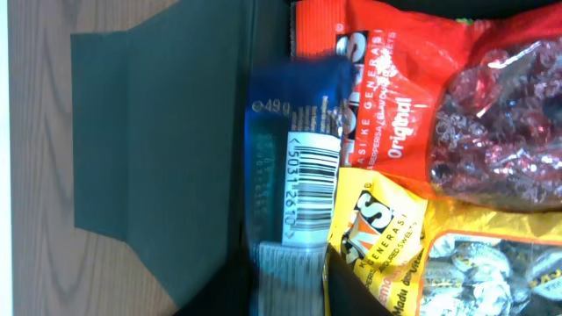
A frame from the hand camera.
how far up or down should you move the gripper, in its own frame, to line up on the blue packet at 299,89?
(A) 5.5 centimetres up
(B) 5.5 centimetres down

A

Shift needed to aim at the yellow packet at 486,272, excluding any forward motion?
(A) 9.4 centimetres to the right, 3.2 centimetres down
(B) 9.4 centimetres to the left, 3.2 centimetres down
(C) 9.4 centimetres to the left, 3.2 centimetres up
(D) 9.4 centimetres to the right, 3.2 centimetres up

A

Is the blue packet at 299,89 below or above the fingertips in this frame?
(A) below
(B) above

B

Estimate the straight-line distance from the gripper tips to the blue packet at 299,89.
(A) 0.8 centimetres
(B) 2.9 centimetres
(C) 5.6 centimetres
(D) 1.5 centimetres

C

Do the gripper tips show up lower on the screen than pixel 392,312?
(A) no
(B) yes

A

